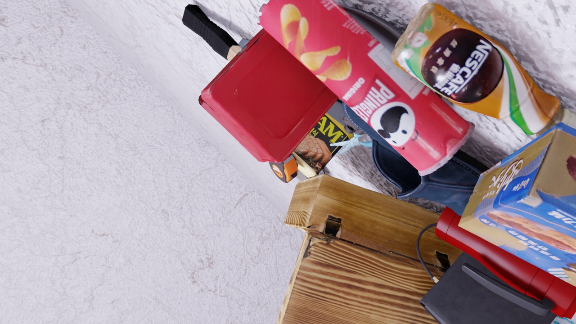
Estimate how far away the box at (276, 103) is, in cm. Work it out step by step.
Opposite edges: (227, 63), (306, 136)
Actual size ≈ 13.2 cm
Size in pixels = √((306 - 227)² + (136 - 63)²) = 108 px
Focal length ≈ 410 px
Depth = focal length · actual size / size in pixels = 410 · 13.2 / 108 = 50.1 cm
